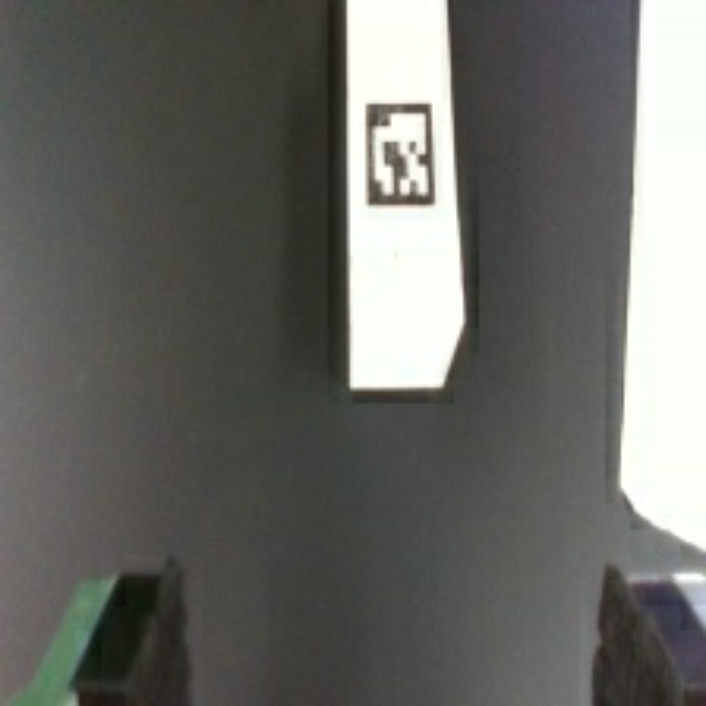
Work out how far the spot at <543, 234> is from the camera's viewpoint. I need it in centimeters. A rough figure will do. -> 17 centimeters
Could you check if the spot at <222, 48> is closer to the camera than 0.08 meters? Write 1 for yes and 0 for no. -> 0
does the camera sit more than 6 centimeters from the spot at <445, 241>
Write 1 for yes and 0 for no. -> 1
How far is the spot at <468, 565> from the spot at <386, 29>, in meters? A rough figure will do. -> 0.09 meters
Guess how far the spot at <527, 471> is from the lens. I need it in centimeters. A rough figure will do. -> 15 centimeters
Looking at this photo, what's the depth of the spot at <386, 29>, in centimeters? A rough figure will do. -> 15 centimeters
